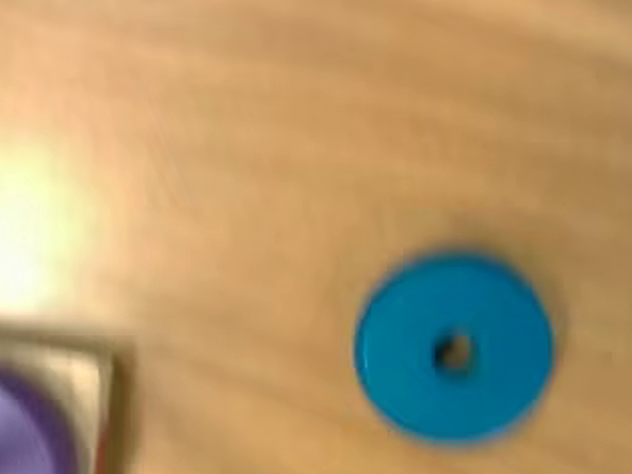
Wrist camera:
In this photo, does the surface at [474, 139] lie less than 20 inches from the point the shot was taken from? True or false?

True

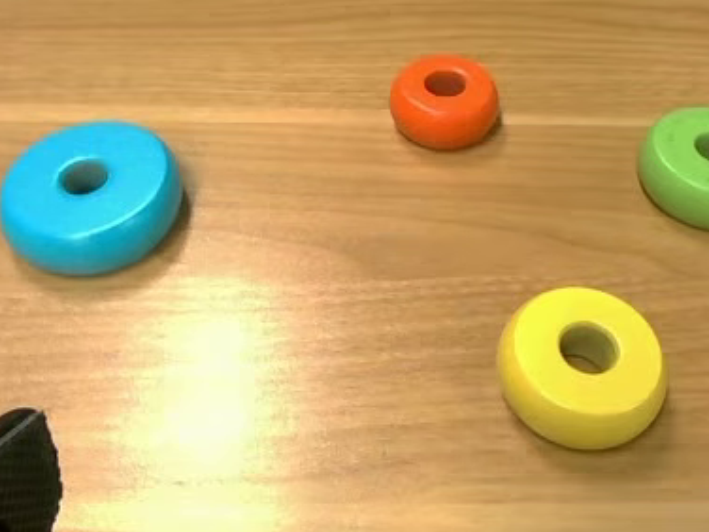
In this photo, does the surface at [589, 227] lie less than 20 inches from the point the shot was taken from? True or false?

True

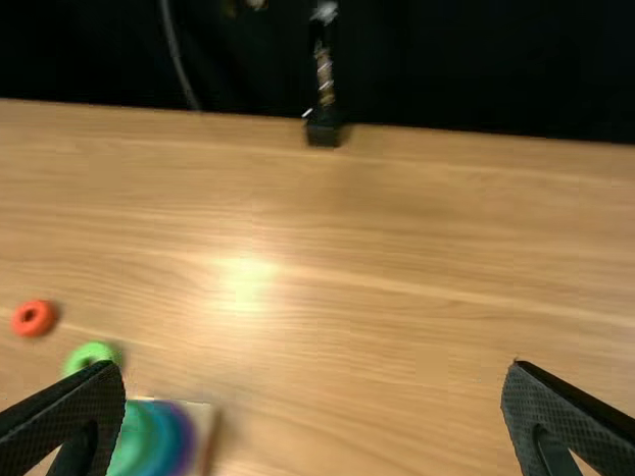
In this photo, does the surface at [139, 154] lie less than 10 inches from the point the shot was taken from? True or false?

False

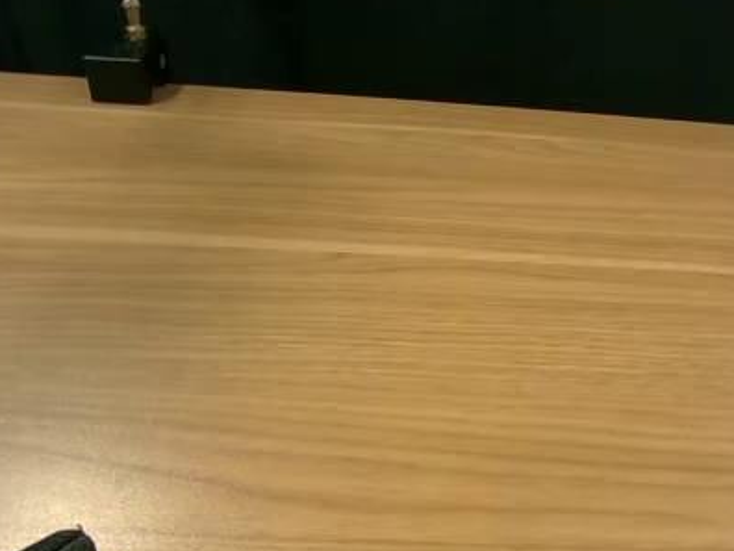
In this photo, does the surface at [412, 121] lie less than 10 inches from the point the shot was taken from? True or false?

False

